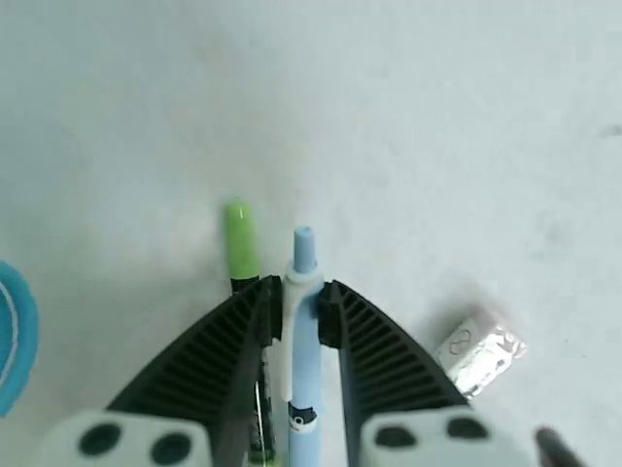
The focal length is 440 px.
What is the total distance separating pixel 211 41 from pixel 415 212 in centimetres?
9.7

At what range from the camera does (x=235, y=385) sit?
3.66 inches

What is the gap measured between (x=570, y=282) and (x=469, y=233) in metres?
0.04

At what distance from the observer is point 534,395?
184mm

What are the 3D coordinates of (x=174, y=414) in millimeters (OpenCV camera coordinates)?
(-27, 34, 82)

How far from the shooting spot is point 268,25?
0.15 m

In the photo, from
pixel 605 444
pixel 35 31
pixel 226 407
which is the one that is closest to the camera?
pixel 226 407

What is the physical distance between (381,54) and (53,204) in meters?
0.14

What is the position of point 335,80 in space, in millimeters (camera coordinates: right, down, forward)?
(5, -56, 159)

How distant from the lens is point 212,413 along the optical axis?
0.275 feet

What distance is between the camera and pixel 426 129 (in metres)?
0.16

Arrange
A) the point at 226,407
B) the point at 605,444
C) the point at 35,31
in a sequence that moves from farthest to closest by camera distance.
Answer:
1. the point at 605,444
2. the point at 35,31
3. the point at 226,407

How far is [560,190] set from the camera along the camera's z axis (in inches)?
6.51

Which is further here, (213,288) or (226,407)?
(213,288)

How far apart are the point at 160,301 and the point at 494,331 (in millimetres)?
134

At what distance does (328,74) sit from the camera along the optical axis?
15.8 cm

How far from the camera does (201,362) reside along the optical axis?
9.7 centimetres

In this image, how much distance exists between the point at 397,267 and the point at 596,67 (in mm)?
101

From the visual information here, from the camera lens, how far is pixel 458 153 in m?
0.16

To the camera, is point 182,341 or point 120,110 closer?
point 182,341

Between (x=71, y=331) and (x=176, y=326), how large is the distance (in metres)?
0.04

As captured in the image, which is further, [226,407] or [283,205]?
[283,205]

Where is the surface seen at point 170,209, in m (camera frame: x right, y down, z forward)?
(-0.058, -0.009, 0.170)
